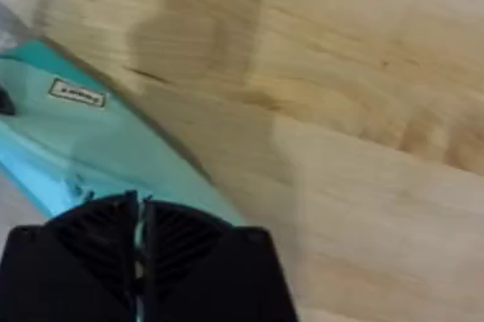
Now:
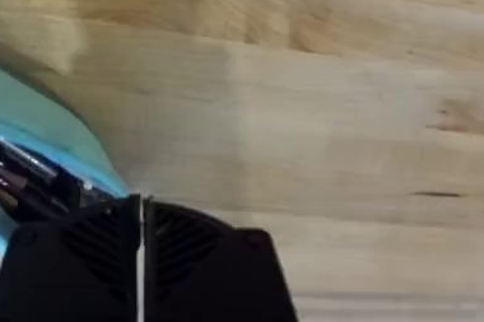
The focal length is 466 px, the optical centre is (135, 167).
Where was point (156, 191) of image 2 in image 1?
hidden
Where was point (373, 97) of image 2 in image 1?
out of view
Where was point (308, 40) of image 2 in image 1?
[466, 158]
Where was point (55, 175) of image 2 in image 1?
hidden
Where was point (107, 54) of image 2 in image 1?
[261, 140]
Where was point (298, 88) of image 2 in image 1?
[444, 204]
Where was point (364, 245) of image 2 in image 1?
out of view
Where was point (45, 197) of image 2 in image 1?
hidden
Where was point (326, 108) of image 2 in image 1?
[469, 229]
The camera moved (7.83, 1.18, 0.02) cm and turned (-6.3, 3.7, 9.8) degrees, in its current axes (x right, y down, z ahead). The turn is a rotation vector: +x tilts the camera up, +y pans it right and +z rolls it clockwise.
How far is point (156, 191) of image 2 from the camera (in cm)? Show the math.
In image 1: hidden, so can't triangulate
Estimated depth: about 37.3 cm
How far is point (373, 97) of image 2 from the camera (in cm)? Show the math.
In image 1: out of view, so can't triangulate
Estimated depth: about 36.1 cm
